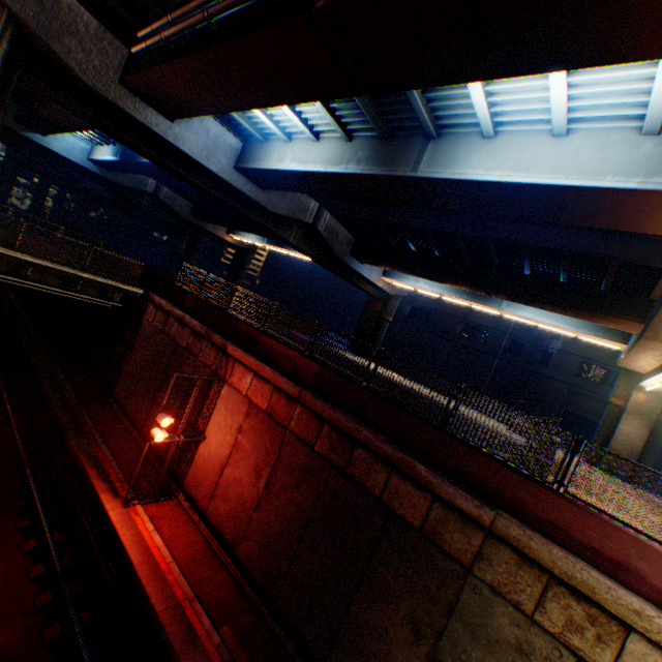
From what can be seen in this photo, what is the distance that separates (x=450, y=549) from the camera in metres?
7.41

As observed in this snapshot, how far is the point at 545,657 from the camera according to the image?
620 centimetres

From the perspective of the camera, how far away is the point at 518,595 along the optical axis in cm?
657

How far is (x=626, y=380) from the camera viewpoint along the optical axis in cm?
2269

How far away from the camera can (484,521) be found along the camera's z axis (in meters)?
7.01

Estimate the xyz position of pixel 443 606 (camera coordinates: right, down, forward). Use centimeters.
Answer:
(247, 607, 729)

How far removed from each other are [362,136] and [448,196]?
13.5ft

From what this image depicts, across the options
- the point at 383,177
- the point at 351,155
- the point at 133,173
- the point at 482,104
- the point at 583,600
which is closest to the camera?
the point at 583,600

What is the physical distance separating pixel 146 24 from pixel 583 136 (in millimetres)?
13950

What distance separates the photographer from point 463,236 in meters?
17.5

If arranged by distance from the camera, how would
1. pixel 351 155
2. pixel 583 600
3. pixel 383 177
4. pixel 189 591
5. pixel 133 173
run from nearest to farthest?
pixel 583 600, pixel 189 591, pixel 383 177, pixel 351 155, pixel 133 173

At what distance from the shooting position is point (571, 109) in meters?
7.89

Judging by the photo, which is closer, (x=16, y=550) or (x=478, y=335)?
(x=16, y=550)

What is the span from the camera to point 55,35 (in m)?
11.0

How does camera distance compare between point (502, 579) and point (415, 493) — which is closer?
point (502, 579)

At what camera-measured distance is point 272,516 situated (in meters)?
10.4

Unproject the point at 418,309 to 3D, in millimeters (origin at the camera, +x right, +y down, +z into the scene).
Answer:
(11875, -2881, 44969)

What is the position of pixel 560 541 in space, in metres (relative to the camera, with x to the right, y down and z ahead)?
(4.52, 4.16, 6.54)

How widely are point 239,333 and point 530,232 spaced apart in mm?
14012

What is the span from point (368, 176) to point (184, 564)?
14096 mm

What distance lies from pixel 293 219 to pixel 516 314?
1667cm

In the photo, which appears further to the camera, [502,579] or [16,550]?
[16,550]

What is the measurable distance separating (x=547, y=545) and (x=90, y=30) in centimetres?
1992
